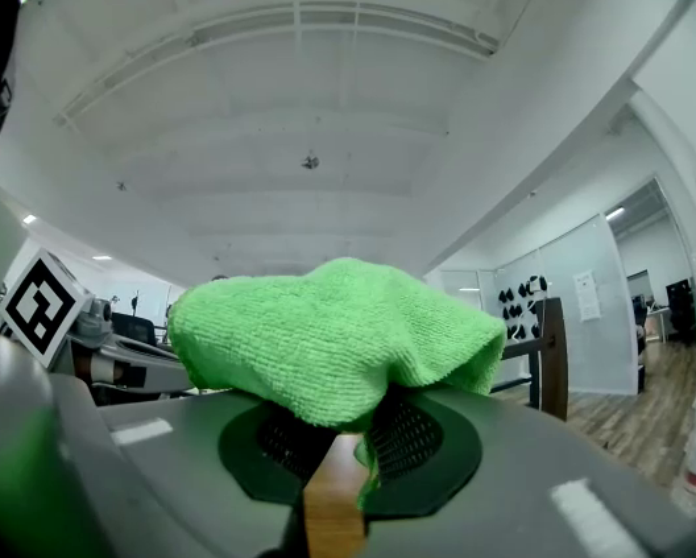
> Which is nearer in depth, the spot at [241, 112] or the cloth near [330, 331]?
The cloth near [330, 331]
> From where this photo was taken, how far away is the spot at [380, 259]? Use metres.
5.481 metres
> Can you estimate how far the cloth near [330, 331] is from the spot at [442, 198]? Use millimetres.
2848 millimetres
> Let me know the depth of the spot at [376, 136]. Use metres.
2.306 metres
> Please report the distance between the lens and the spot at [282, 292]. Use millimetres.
82 millimetres
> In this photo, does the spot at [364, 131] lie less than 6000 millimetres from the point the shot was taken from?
Yes
